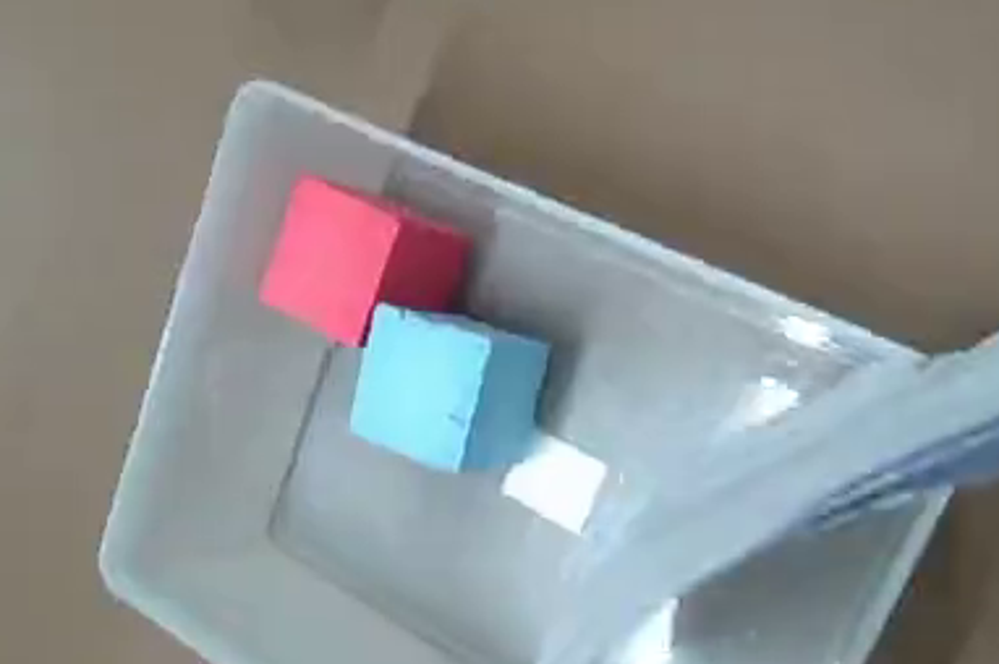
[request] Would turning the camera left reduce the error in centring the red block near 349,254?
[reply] Yes
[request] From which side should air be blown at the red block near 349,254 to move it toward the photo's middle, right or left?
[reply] Left
